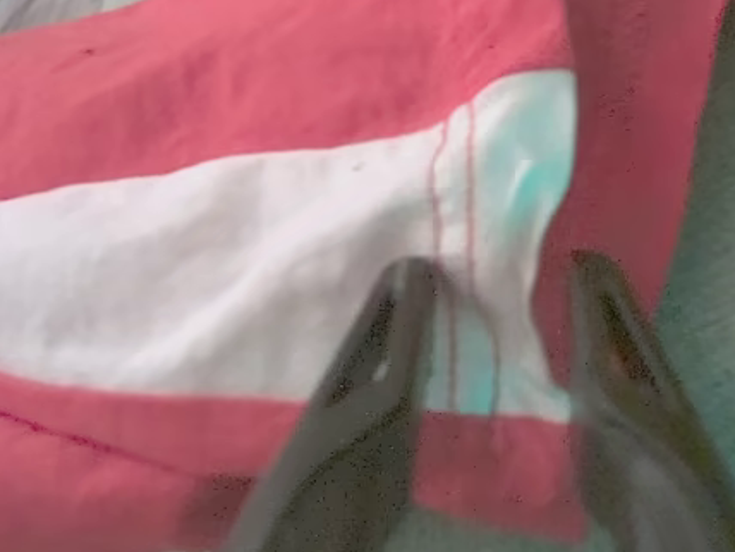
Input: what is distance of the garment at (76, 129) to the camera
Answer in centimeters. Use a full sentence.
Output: From the viewpoint of this photo, the garment at (76, 129) is 15.1 centimeters away.
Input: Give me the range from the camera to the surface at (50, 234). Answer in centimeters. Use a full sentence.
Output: From where the picture was taken, the surface at (50, 234) is about 13.8 centimeters away.
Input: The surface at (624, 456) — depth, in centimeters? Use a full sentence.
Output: From where the picture was taken, the surface at (624, 456) is about 7.3 centimeters away.
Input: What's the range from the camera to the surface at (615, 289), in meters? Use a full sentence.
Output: The surface at (615, 289) appears at a camera distance of 0.089 meters.
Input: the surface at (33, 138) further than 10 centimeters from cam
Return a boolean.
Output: true
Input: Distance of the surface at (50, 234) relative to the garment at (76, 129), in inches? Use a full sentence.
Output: The distance separating the garment at (76, 129) and the surface at (50, 234) is roughly 0.9 inches.
